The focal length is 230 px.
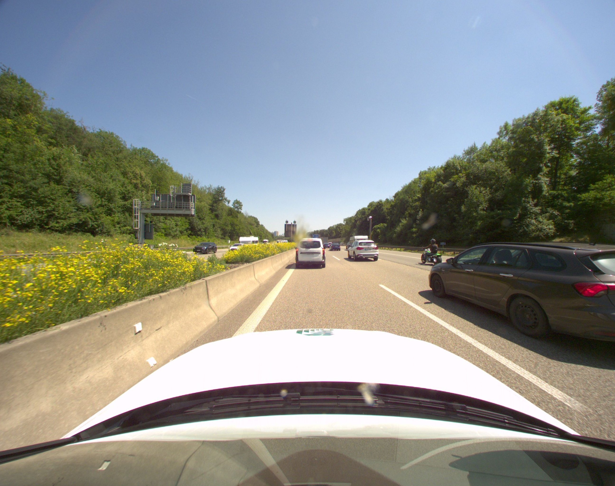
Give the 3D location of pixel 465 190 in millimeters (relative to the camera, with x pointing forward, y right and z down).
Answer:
(36228, 24215, -7934)

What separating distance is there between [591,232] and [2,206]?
6098 centimetres

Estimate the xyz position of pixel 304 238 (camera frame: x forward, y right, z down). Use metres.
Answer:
(13.40, -0.43, -0.20)

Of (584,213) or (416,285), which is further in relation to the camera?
(584,213)

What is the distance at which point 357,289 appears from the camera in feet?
24.4

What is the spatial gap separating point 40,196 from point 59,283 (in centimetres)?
3781

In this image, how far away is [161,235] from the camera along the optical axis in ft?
157

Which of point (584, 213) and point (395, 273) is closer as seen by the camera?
point (395, 273)

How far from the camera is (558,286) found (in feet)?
10.5

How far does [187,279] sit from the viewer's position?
388 cm

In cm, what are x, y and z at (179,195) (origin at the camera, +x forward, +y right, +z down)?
(3571, -2056, -703)

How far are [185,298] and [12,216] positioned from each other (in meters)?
37.0

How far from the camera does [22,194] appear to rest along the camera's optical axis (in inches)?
985

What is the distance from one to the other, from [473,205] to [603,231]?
1154 centimetres

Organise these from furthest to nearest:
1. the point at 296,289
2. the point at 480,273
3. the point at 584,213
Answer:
the point at 584,213 → the point at 296,289 → the point at 480,273

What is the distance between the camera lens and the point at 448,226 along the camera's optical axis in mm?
35807

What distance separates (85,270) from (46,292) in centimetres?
54

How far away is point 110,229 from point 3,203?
11579 mm

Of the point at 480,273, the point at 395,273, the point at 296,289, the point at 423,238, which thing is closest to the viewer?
the point at 480,273

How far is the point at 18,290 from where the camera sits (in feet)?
6.04

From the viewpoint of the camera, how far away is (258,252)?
10937mm

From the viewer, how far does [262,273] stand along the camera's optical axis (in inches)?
359

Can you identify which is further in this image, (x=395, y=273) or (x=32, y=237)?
(x=32, y=237)
